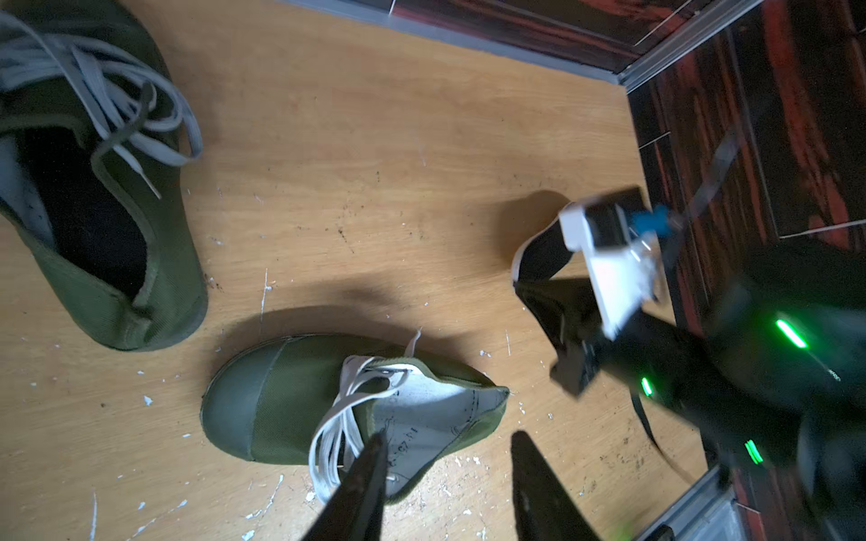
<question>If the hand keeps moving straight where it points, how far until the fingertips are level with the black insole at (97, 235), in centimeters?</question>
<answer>13.2 centimeters.</answer>
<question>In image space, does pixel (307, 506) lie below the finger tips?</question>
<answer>Yes.</answer>
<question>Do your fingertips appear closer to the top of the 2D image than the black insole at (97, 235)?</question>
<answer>No.</answer>
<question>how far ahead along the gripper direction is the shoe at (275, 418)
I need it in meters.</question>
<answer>0.099 meters.</answer>
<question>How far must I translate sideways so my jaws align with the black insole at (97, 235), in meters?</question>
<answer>Left 0.234 meters.</answer>
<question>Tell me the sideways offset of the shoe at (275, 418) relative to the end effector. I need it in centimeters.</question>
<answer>Left 12.8 centimeters.</answer>
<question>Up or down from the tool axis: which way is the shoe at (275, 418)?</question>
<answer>Down.</answer>
